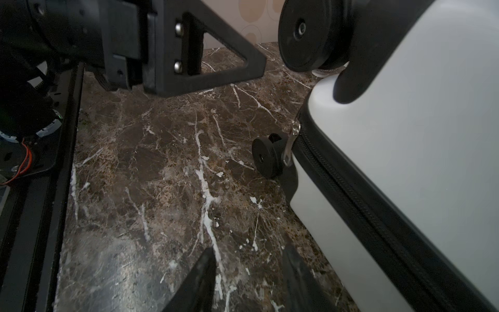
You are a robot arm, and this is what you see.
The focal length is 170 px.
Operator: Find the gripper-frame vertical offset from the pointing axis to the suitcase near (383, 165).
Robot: 3.6 cm up
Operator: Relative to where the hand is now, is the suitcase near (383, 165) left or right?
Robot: right
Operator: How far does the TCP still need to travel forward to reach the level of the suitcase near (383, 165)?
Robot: 3.0 cm
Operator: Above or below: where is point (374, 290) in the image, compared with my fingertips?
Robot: below
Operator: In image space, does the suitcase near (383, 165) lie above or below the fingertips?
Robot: above
